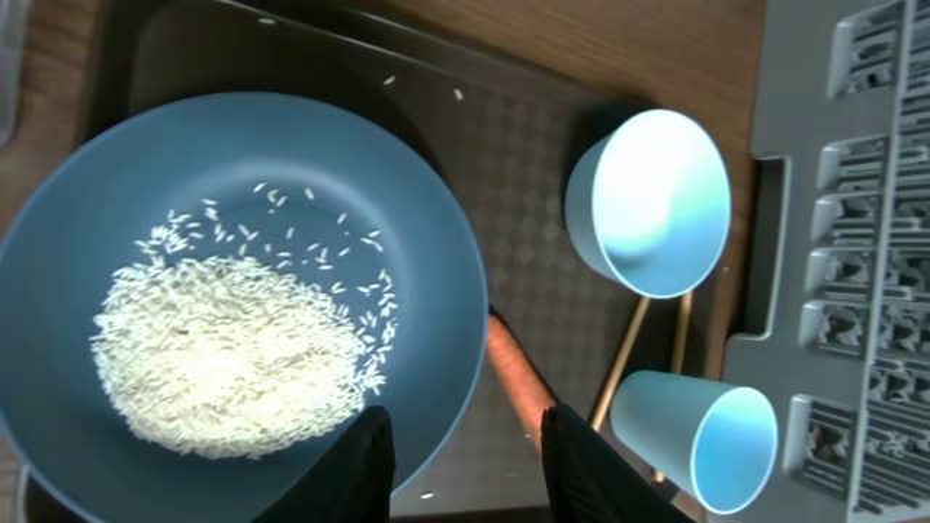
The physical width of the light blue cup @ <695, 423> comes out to 7cm.
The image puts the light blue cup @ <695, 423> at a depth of 27cm.
